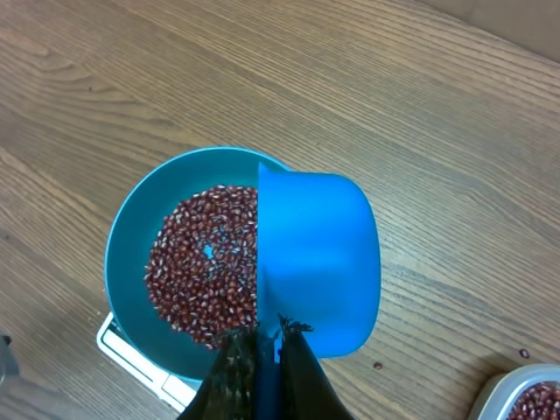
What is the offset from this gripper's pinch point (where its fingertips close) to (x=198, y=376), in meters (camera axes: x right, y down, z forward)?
(-0.055, 0.080, 0.165)

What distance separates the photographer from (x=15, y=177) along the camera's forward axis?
1.344 feet

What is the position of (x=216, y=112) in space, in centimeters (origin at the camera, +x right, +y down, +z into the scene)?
(-6.8, -10.5, 40.4)

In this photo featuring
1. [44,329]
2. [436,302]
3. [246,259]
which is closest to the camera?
[246,259]

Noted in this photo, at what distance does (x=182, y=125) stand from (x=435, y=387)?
35.4cm

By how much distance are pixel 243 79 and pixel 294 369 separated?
383 millimetres

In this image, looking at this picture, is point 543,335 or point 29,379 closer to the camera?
point 543,335

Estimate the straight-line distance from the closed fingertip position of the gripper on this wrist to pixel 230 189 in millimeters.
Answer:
243

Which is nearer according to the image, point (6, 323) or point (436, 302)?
point (436, 302)

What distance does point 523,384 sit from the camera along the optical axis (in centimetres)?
26.3

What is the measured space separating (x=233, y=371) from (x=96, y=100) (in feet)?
1.416

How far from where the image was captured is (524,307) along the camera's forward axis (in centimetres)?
34.1

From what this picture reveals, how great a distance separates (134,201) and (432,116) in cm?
29.6

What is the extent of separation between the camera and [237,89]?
0.408 m

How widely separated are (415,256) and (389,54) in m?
0.214

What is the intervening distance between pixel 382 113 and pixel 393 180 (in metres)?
0.072

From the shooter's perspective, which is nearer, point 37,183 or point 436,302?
point 436,302

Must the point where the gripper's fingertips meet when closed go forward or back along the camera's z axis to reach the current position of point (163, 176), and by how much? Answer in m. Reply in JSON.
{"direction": "forward", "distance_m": 0.201}

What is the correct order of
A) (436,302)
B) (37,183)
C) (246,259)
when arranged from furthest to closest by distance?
(37,183), (436,302), (246,259)

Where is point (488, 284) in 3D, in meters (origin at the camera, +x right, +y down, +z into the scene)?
(0.191, 0.068, 0.347)

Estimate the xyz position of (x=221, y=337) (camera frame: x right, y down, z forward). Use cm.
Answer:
(-4.7, 10.1, 29.9)

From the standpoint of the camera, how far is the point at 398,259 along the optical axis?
0.358m

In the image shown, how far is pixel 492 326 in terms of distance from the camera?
0.340 m

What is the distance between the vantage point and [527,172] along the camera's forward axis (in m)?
0.364

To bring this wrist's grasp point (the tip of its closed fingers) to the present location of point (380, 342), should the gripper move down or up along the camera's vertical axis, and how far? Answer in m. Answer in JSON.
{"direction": "down", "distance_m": 0.086}

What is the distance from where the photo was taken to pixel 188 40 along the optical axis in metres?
0.426

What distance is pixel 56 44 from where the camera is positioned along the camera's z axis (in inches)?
17.31
